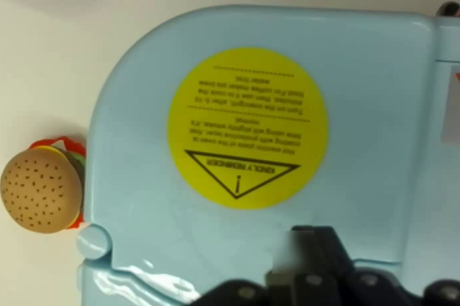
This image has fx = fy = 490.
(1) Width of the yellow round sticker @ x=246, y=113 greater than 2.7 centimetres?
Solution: Yes
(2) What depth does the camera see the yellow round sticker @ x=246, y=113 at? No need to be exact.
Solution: 20 centimetres
